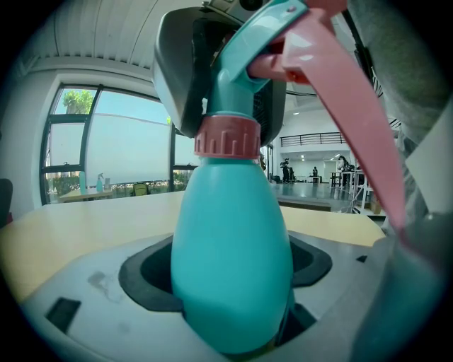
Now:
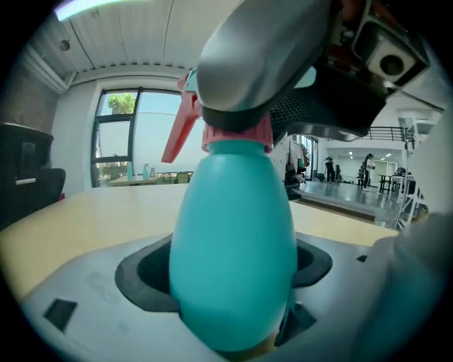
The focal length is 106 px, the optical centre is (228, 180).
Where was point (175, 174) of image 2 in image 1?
[131, 185]
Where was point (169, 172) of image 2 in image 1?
[124, 183]
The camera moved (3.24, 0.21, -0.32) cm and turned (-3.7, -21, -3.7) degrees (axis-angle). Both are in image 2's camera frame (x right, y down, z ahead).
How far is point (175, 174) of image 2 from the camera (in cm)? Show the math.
In image 1: (131, 185)
Lens distortion: too large to triangulate
Depth ≈ 224.8 cm
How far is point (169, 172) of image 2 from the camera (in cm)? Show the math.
In image 1: (124, 183)
Lens distortion: too large to triangulate
Depth ≈ 218.8 cm
